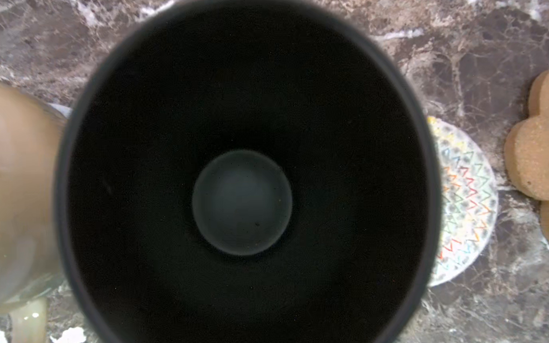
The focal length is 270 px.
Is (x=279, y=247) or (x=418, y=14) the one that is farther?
(x=418, y=14)

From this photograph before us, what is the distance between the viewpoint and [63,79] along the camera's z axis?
171mm

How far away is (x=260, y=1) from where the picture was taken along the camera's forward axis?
65mm

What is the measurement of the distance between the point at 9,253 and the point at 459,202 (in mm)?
238

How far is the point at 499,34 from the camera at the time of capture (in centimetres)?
21.2

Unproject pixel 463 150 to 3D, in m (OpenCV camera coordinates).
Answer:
(0.120, -0.012, 0.193)

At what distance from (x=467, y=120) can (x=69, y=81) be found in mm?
273

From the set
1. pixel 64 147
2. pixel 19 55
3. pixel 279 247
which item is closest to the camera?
pixel 64 147

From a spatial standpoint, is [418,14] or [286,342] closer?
[286,342]

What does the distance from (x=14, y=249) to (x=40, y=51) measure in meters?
0.154

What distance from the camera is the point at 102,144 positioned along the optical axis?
0.068 m

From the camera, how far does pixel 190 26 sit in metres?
0.066

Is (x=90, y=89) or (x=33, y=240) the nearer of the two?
(x=90, y=89)

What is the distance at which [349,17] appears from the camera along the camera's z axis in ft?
0.657

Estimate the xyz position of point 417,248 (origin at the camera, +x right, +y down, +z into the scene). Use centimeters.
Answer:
(3.3, 1.7, 6.6)

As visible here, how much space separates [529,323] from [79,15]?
1.183 ft

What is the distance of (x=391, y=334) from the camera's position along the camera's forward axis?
0.061 meters

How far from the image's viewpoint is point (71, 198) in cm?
5.8

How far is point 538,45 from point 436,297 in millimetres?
175

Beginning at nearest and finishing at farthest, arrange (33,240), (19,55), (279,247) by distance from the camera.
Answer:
(33,240), (279,247), (19,55)

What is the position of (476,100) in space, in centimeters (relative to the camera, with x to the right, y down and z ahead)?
(13.4, -4.3, 20.5)

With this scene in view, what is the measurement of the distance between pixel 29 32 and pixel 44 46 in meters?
0.014

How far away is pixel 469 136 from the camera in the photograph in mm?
202
